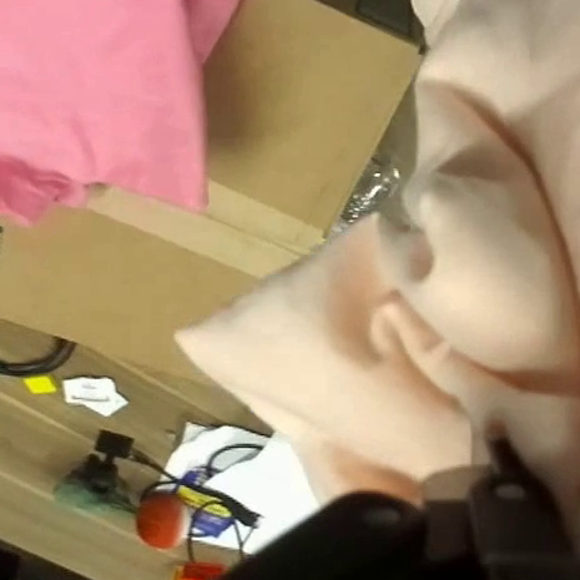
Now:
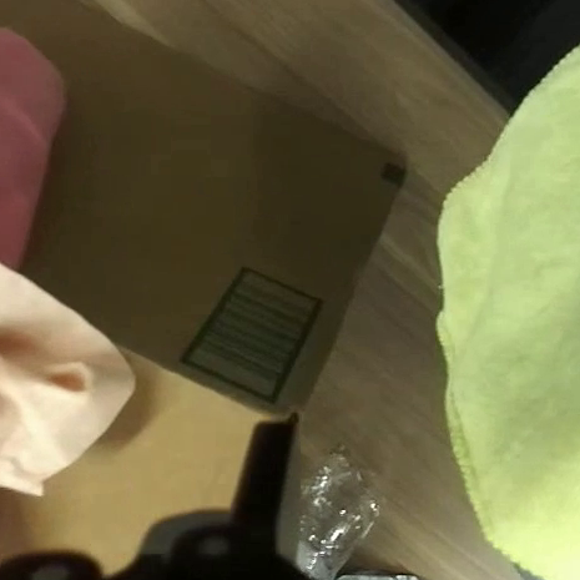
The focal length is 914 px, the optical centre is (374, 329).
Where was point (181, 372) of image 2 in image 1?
[358, 19]
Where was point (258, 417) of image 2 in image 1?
[407, 46]
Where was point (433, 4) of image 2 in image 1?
out of view
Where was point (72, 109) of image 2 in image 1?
out of view
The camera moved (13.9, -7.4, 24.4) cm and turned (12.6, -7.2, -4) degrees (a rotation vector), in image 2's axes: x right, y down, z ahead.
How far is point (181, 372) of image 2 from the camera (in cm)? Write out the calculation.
Match in image 1: (358, 19)
Lens distortion: small
Corrected for the turn = (358, 19) rotated by (-12.6, 7.2, 4) degrees = (486, 233)
Parallax in x = 486 - 181 = 305 px
Pixels from centre = 486 - 374 = 112 px
Depth = (focal length × move right - pixels from centre × move ahead) / parallax = (914 × 13.9 - 112 × 24.4) / 305 = (12704.6 - 2732.8) / 305 = 9971.8 / 305 = 32.7 cm
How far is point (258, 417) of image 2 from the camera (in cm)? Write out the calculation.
Match in image 1: (407, 46)
Lens distortion: small
Corrected for the turn = (407, 46) rotated by (-12.6, 7.2, 4) degrees = (532, 260)
Parallax in x = 532 - 258 = 274 px
Pixels from centre = 532 - 374 = 158 px
Depth = (focal length × move right - pixels from centre × move ahead) / parallax = (914 × 13.9 - 158 × 24.4) / 274 = (12704.6 - 3855.2) / 274 = 8849.4 / 274 = 32.3 cm
